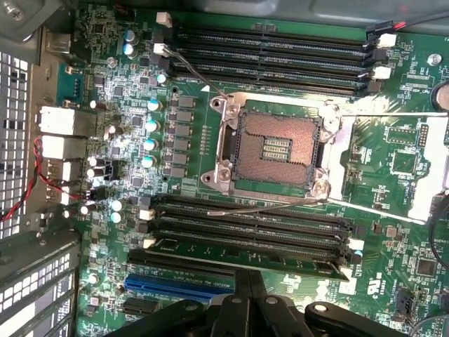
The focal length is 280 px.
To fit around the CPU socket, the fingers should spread 58 mm.
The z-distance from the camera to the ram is 200 mm.
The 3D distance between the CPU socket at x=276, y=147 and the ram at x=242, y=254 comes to 82 mm.
